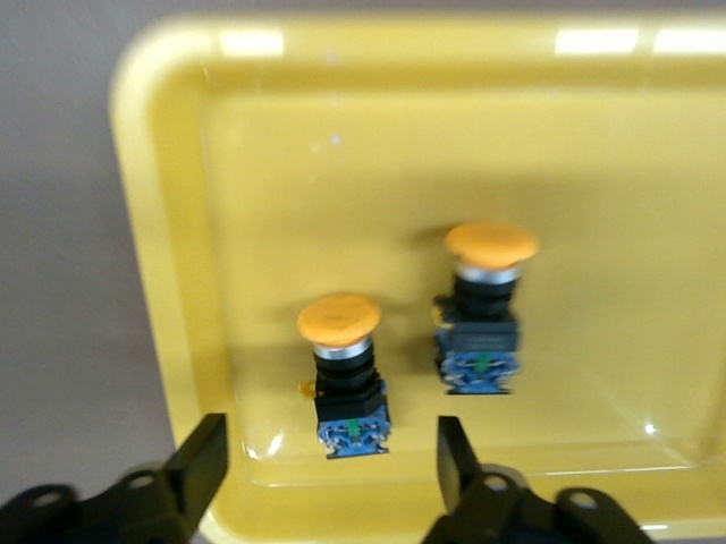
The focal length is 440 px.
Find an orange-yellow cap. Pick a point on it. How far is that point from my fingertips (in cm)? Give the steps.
Where the fingertips would meet: pixel (336, 433), depth ≈ 16.4 cm
Orange-yellow cap: pixel (338, 320), depth ≈ 19.8 cm
Forward = object depth − fingertip depth = 19.8 − 16.4 = 3.4 cm
Right of the fingertips ≈ -0.1 cm
Down from the fingertips ≈ -3.9 cm
Distance = √(forward² + right² + down²) = √(3.4² + (-0.1)² + (-3.9)²) = 5.2 cm
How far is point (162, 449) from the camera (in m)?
0.248
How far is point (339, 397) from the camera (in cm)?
20.5
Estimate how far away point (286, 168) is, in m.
0.196
